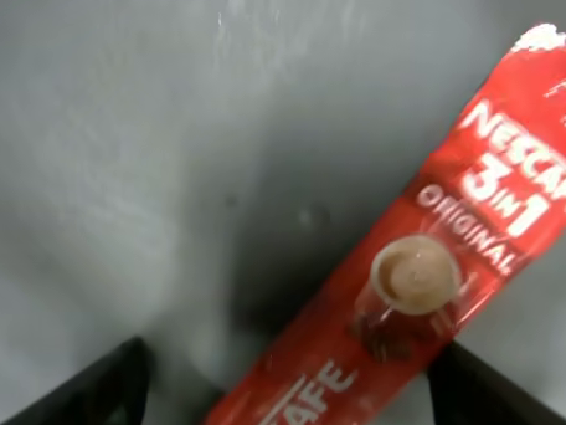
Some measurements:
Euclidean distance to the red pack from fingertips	3 inches
